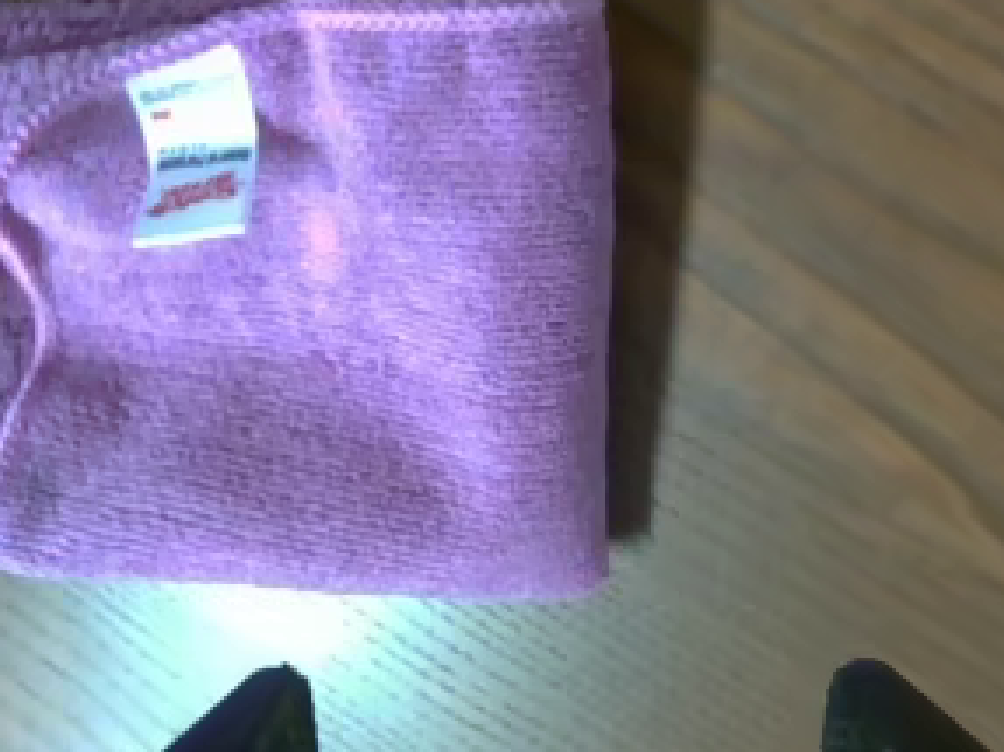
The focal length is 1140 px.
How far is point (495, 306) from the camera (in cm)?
21.2
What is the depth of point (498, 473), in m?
0.222
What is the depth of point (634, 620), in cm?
25.0
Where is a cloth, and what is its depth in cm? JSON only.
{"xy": [292, 403], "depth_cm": 23.0}
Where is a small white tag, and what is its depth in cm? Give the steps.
Pixel: (190, 96)
Opposite edges: (190, 62), (198, 240)
Apparent span = √((198 − 190)² + (240 − 62)²) = 178 px
Physical span ≈ 3.2 cm
Depth = focal length × physical span ÷ apparent span = 1140 × 3.2 ÷ 178 = 20.5 cm
